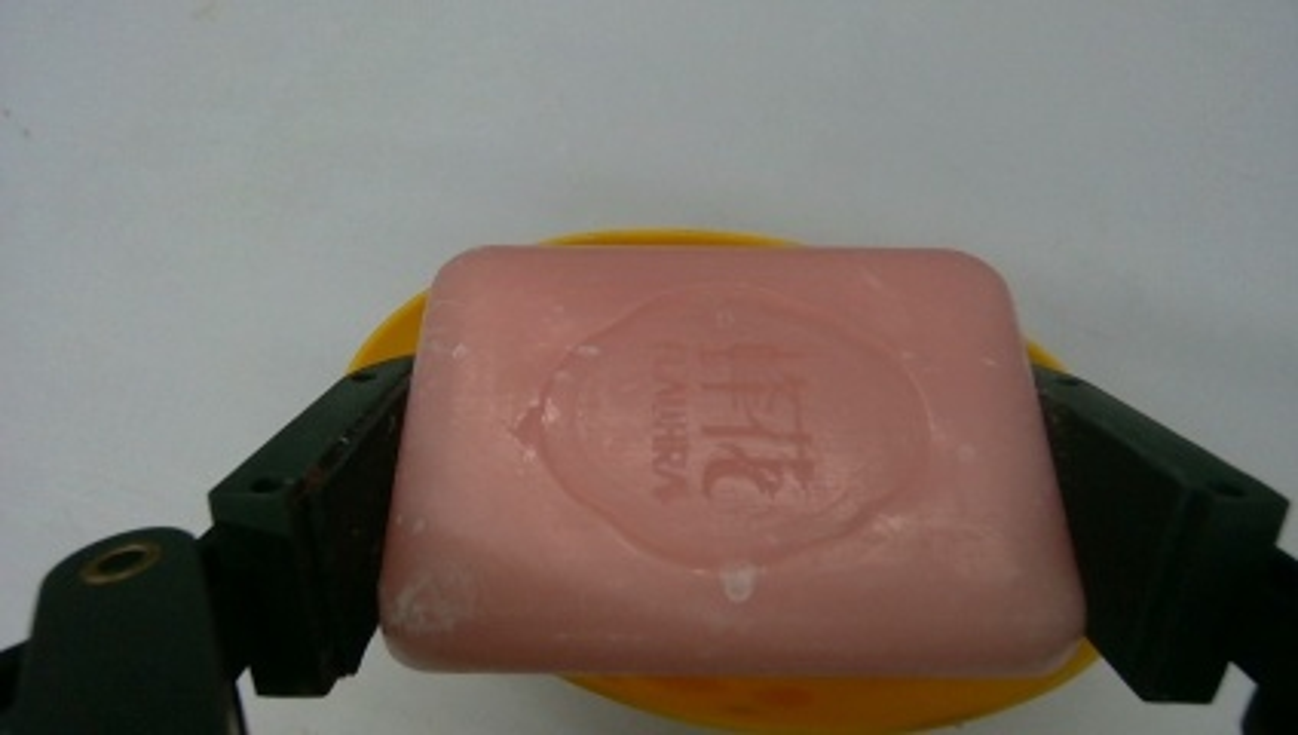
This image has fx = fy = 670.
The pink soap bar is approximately 5 cm in width.
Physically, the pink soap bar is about 7 cm in length.
